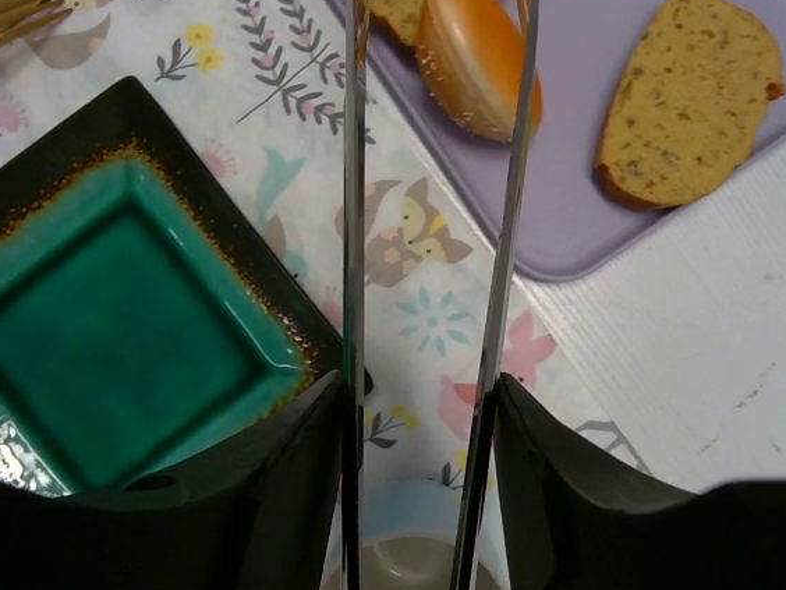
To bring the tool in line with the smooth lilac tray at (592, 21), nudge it right.
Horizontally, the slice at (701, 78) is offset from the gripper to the right.
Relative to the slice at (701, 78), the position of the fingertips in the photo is lower.
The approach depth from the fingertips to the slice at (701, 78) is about 192 millimeters.
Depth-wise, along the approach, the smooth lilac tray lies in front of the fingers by 238 millimeters.
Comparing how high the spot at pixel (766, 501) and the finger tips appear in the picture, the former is lower.
